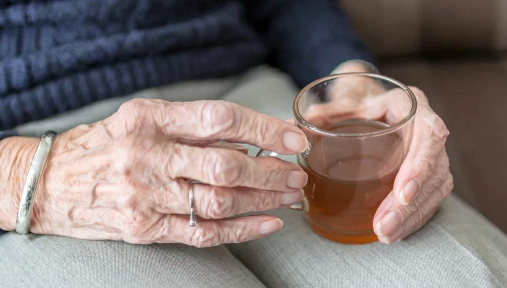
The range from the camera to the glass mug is 429 mm.
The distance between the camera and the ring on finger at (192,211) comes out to 417 mm.
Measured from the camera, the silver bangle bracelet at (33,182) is 444 mm away.
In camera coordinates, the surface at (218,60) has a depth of 570 mm.
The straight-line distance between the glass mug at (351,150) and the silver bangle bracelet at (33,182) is 196 mm.
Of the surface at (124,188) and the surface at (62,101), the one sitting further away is the surface at (62,101).
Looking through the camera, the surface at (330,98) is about 479 mm away.
